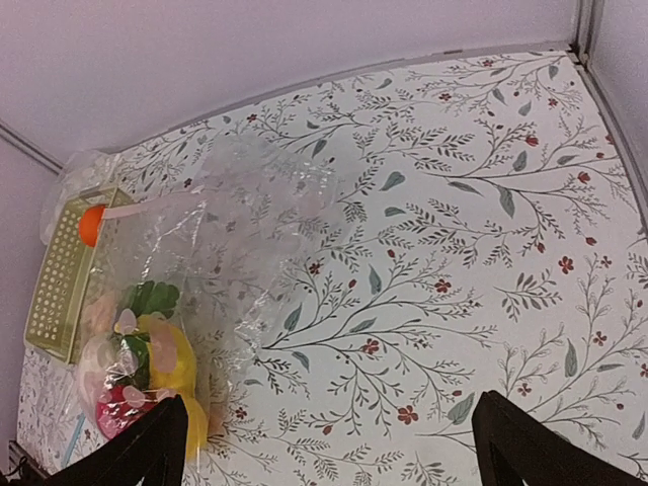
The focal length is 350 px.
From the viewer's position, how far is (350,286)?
1.161ft

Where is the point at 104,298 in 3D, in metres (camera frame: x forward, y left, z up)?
(0.427, 0.320, -0.083)

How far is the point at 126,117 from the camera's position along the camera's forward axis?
1.980 feet

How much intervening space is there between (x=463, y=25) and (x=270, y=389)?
21.08 inches

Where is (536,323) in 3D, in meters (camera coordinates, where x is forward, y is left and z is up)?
(0.271, -0.193, -0.075)

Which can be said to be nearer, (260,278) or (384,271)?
(384,271)

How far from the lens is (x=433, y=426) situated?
0.270m

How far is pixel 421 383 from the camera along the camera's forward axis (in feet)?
0.951

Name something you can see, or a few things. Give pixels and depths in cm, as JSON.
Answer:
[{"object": "pale pink zipper", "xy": [132, 211], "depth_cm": 46.2}]

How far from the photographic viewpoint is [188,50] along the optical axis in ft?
1.526

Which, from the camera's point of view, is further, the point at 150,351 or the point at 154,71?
the point at 154,71

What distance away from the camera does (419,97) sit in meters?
0.418

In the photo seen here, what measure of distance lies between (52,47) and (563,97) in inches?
31.90

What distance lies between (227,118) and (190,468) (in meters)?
0.529

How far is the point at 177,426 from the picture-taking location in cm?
8.8

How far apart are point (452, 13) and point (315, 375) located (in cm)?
49.3

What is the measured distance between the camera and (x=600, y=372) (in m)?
0.228

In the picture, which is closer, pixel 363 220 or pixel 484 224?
pixel 484 224
